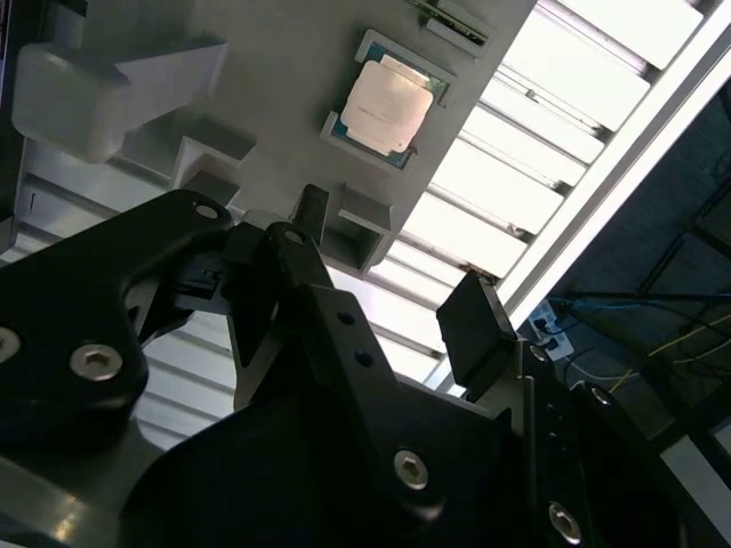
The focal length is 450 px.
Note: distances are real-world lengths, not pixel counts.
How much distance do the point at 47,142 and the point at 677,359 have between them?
1.665 meters

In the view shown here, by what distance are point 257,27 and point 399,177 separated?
11.8 cm

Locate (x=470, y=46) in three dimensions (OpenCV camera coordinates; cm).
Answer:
(5.4, -11.6, 23.0)

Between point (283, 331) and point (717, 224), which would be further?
point (717, 224)

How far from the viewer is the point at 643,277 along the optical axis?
4.092 feet

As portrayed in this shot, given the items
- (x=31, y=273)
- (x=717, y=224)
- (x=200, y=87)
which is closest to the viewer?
(x=31, y=273)

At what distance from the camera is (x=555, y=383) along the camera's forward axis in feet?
0.349

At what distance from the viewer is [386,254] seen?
0.324 m

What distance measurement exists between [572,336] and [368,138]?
1.264 metres

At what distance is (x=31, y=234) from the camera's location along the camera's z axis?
0.321 meters

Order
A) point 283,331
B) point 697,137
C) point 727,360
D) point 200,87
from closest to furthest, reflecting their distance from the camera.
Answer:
point 283,331 < point 200,87 < point 697,137 < point 727,360

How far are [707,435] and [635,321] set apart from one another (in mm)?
331

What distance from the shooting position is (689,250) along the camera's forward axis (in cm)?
119.7

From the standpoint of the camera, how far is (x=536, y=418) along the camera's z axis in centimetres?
8.8

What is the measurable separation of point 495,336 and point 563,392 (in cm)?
2.5

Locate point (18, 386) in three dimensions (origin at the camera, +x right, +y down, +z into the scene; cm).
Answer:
(-4.1, 1.4, 5.3)

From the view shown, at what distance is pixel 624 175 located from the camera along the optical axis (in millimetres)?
290

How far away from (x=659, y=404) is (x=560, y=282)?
0.640 meters

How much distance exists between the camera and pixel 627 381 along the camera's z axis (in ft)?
4.710

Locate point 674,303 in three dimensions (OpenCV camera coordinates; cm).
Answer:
(87.8, 8.9, 126.4)

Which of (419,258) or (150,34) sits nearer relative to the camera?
(150,34)

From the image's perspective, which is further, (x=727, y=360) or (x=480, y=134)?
(x=727, y=360)

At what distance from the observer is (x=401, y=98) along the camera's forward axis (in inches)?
9.89
